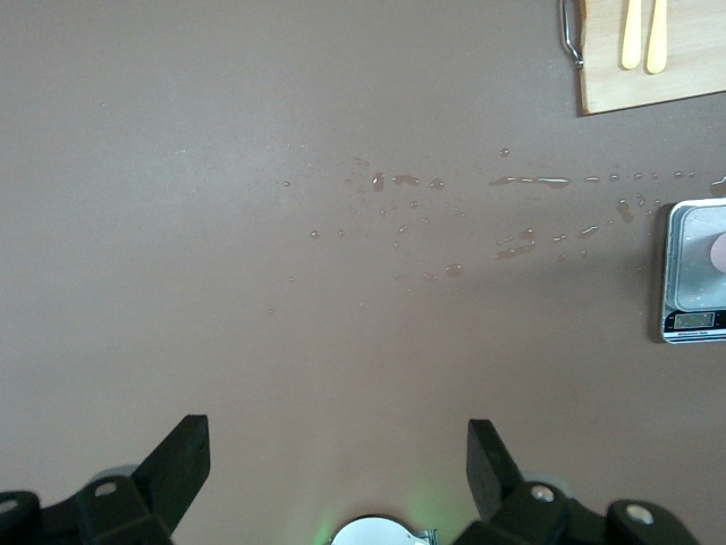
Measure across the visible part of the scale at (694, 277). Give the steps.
True size ≈ 20.2 cm
Edge pixels: (693, 201), (693, 342)
Size in the image = 342 - 201 = 141 px
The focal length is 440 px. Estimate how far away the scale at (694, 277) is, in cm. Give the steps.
Distance = focal length × true size / size in the image = 440 × 20.2 / 141 = 63.0 cm
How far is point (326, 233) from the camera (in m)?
0.622
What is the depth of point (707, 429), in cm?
68.0
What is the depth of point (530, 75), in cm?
57.2
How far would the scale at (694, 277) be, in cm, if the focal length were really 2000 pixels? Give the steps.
Distance = focal length × true size / size in the image = 2000 × 20.2 / 141 = 286.5 cm
